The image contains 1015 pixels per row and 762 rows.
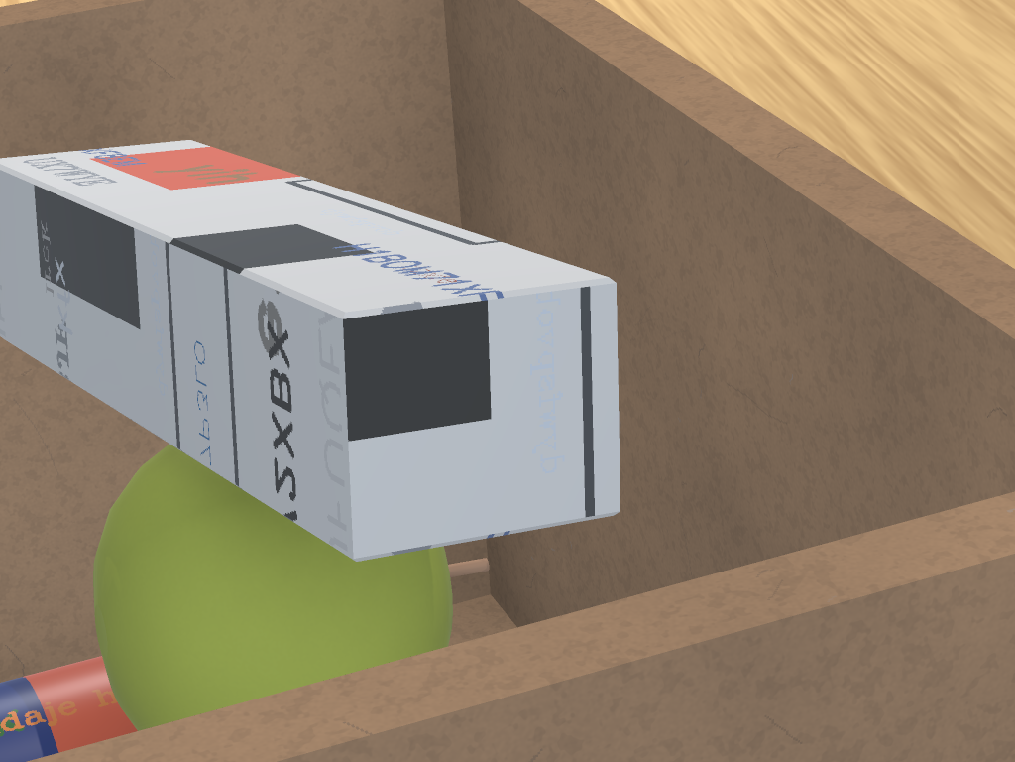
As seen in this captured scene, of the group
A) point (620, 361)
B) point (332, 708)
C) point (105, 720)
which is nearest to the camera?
point (332, 708)

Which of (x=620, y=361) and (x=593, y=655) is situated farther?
(x=620, y=361)

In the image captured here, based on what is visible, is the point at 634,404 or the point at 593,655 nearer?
the point at 593,655

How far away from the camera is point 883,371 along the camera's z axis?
1.364 feet

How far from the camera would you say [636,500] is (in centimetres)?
53.4

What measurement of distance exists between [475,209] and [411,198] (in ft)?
0.051

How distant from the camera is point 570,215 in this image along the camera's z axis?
0.533 m

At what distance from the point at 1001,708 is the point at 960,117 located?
2.045ft

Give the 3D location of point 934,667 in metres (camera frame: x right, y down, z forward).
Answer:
(0.053, 0.036, 0.322)

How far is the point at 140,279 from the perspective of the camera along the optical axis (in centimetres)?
44.7

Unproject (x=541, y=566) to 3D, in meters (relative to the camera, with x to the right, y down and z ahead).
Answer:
(0.008, 0.043, 0.602)

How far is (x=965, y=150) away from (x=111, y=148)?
0.439 metres

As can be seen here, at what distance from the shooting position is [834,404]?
0.436 meters

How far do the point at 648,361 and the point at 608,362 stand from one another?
120 mm

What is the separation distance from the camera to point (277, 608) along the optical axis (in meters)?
0.436

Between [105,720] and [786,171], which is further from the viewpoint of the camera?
[105,720]

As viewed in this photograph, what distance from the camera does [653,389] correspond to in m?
0.511

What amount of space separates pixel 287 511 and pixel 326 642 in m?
0.047

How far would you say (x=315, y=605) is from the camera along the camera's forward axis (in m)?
0.438

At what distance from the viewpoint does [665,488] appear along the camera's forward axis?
1.696 feet

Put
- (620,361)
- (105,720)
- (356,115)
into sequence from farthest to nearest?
(356,115), (620,361), (105,720)

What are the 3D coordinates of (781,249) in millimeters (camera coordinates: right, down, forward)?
(47, -22, 441)
